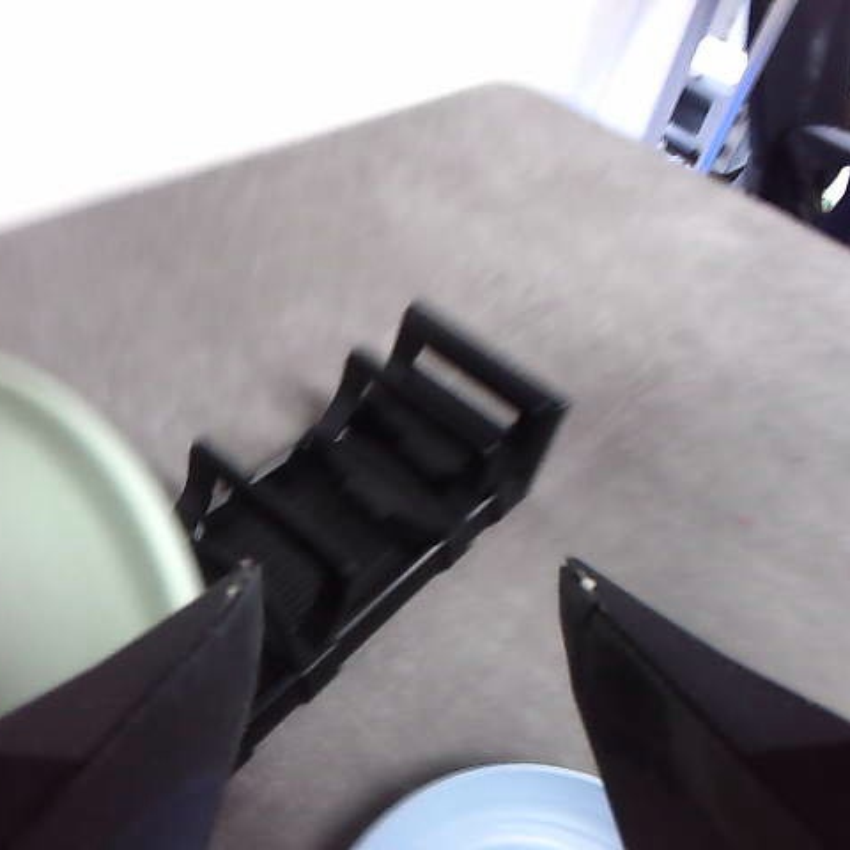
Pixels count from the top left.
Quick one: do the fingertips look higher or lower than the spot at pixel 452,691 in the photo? higher
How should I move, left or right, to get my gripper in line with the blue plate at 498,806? right
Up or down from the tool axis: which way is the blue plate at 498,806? down
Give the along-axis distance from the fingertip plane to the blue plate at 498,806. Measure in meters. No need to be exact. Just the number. 0.16
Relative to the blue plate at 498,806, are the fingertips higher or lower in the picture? higher
